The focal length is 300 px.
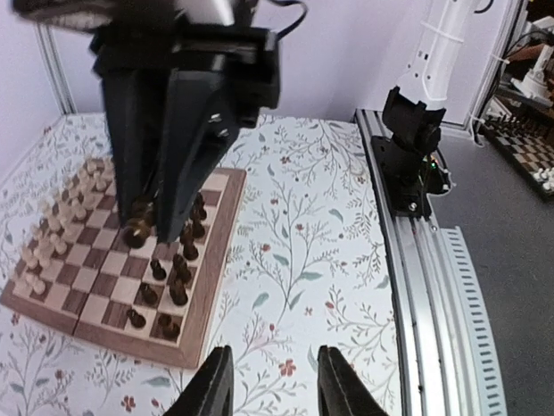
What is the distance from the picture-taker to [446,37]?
29.3 cm

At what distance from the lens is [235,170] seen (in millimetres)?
441

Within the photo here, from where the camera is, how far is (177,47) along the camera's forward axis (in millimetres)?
118

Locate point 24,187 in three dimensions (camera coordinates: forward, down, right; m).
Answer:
(0.436, -0.038, -0.475)

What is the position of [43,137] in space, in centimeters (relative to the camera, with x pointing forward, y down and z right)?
(54.5, -16.0, -53.7)

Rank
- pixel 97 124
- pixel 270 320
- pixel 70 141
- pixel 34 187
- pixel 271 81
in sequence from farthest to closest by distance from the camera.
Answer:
pixel 97 124
pixel 70 141
pixel 34 187
pixel 270 320
pixel 271 81

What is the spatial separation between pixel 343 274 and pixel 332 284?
0.79 inches

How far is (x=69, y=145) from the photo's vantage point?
521 millimetres

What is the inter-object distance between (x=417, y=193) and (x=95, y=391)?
0.508m

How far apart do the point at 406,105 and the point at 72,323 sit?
1.622 feet

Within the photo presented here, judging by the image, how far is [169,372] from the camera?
266mm

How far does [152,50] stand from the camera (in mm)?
117

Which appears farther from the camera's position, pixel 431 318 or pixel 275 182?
pixel 275 182

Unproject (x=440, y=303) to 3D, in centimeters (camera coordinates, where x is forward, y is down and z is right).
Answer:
(32.8, 11.9, 20.2)

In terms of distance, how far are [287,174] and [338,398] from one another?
1.384 ft

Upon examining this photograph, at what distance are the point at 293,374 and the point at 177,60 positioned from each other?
28.6 cm

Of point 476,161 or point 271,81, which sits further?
point 476,161

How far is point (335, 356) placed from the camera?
0.276 feet

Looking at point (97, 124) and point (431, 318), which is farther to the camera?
point (97, 124)

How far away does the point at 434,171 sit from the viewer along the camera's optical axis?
19.34 inches

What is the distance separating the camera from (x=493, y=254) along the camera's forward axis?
37.9 cm

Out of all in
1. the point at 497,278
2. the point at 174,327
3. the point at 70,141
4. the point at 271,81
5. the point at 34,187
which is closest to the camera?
the point at 271,81

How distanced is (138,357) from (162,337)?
3.3 cm
